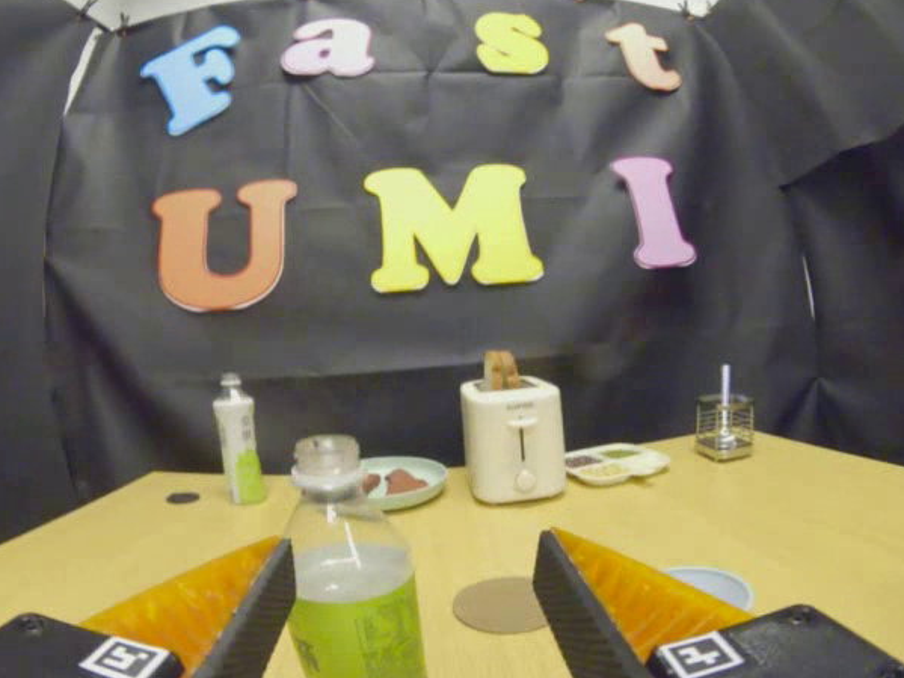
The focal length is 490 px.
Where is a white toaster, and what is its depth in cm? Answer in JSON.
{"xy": [515, 425], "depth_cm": 58.5}
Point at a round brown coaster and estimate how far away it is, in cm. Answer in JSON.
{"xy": [495, 606], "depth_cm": 32.2}
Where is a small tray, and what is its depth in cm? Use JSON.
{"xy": [608, 462], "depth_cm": 66.9}
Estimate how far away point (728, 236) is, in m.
0.942
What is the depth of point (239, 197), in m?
0.936
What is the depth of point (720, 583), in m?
0.181
